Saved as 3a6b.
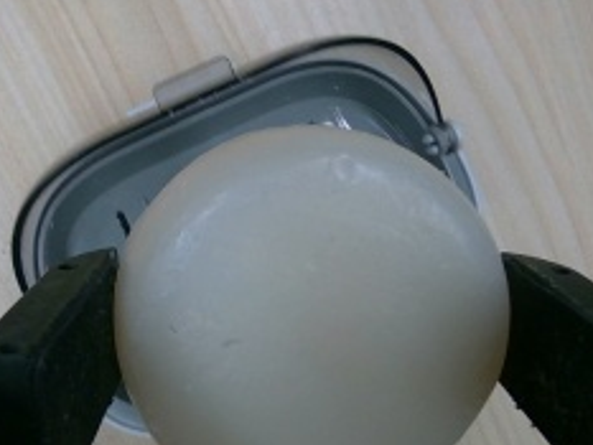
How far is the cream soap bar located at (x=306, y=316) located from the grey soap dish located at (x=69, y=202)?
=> Just about 13.4 cm.
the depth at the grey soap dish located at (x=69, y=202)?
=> Looks like 18.3 cm.
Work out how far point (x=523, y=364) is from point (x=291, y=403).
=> Around 3.9 cm.
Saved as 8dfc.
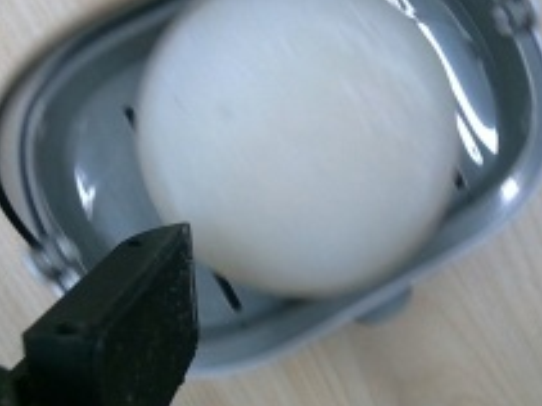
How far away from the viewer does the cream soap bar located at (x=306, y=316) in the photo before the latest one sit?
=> About 7.7 cm from the camera.
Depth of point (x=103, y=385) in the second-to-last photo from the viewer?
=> I'd estimate 8.0 cm.
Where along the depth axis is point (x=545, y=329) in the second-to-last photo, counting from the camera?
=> Roughly 8.5 cm.
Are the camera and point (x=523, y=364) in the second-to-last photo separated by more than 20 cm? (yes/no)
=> No
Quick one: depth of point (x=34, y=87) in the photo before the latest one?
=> 18.4 cm or so.
